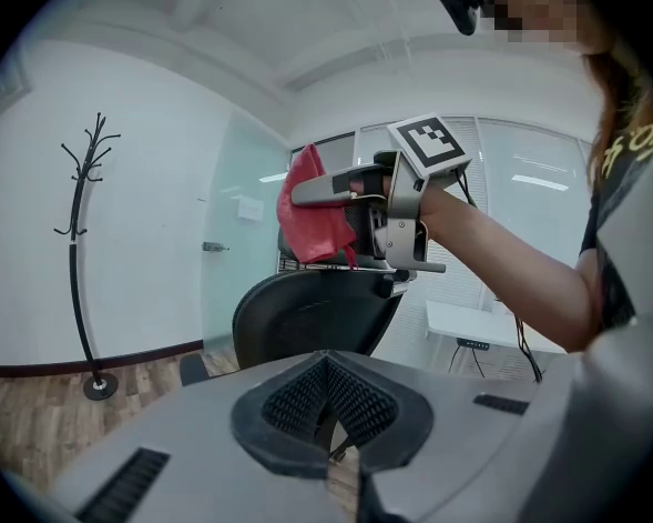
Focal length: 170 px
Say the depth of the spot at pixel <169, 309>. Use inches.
40.7 inches
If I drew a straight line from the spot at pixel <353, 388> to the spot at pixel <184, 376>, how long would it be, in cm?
57.5 centimetres
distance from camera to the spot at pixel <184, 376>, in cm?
33.8 centimetres
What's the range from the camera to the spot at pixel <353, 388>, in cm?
7.4 centimetres
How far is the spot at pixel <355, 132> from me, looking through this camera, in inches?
58.2 inches
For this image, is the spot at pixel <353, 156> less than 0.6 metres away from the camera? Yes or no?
no
